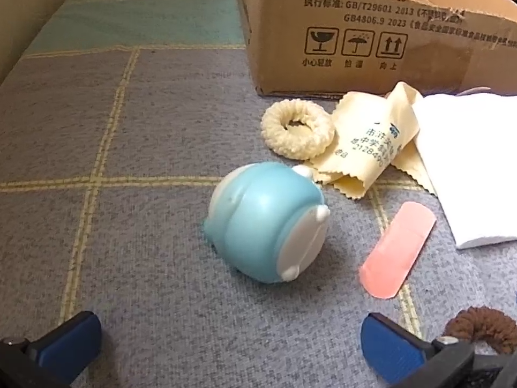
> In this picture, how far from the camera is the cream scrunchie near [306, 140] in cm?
20.6
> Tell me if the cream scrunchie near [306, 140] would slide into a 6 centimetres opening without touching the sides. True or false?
True.
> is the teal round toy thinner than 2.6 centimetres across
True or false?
False.
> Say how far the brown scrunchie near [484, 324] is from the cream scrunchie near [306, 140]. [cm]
12.8
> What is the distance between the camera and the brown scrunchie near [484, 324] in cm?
13.9
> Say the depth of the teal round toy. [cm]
13.7
